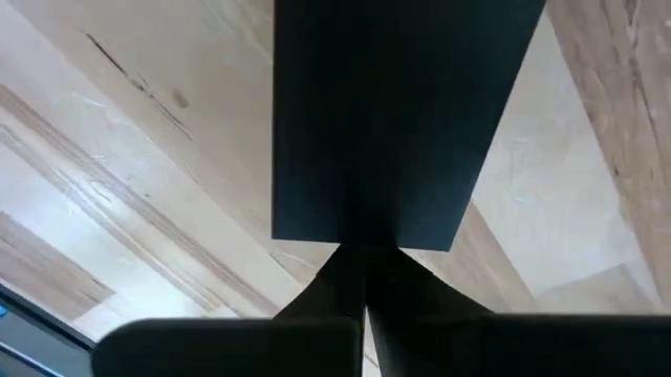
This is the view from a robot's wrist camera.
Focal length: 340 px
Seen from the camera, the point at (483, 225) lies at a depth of 13.2 centimeters.
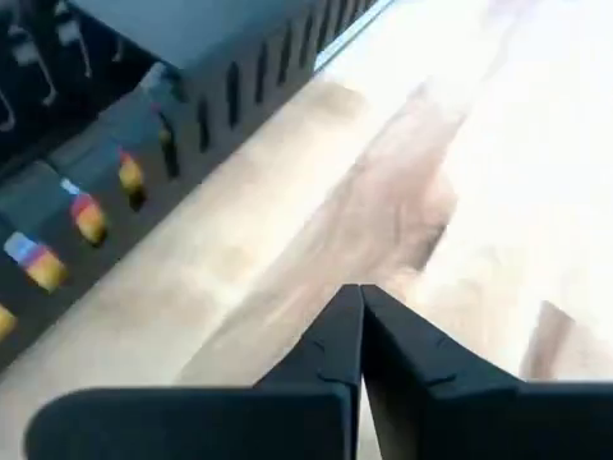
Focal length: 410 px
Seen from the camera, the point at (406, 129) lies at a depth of 17.3 centimeters.
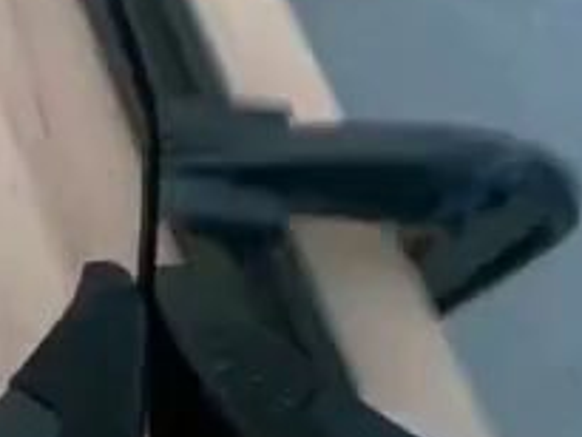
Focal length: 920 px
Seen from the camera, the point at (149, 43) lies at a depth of 21.0 centimeters.
